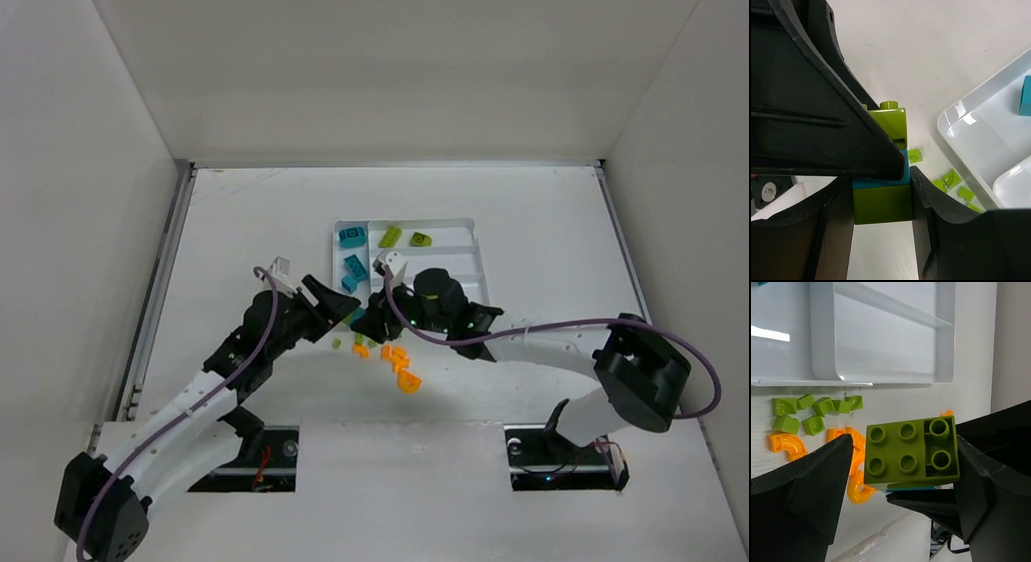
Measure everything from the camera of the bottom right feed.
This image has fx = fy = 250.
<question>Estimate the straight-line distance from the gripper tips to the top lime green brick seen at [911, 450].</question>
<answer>About 27 millimetres straight-line.</answer>
